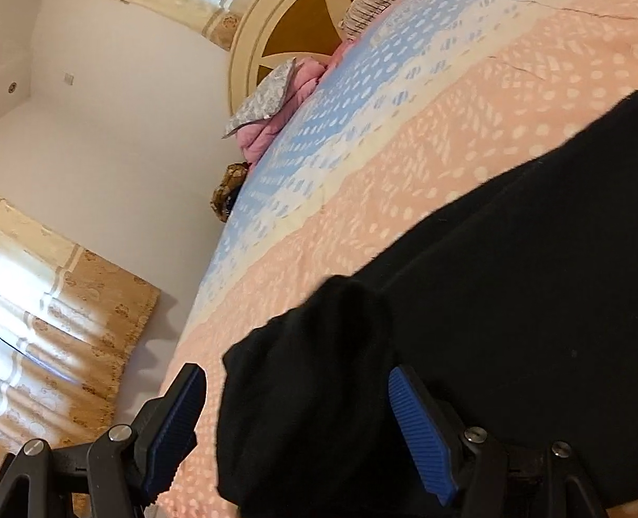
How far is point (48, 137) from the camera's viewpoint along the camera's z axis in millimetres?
1591

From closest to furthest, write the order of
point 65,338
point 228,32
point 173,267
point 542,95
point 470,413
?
point 470,413 < point 542,95 < point 65,338 < point 228,32 < point 173,267

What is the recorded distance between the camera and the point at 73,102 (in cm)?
171.6

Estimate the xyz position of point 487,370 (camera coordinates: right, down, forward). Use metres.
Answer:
(0.065, 0.041, 0.106)

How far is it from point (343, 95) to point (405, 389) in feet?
2.51

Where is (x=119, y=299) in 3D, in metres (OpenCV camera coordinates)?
(-1.071, 0.205, 1.506)

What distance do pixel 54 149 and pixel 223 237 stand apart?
1.69 m

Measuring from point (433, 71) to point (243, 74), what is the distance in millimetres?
1623

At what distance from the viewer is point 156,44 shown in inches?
58.96

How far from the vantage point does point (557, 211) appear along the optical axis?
4.23 inches

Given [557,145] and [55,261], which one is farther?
[55,261]

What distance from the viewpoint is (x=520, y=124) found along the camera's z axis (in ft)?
0.52

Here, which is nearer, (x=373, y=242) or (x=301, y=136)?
(x=373, y=242)

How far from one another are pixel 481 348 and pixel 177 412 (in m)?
0.11

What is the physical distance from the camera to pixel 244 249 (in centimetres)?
68.4

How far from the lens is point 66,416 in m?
1.07

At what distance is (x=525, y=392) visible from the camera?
88mm

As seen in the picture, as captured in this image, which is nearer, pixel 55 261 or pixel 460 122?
pixel 460 122

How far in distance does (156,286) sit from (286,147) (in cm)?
119.5

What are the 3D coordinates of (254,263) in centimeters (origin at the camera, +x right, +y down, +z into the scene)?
(-10.9, 0.8, 54.7)

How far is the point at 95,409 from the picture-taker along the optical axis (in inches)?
46.68

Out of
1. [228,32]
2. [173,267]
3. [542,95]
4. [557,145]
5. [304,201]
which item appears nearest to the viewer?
[557,145]

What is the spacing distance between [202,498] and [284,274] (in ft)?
0.98
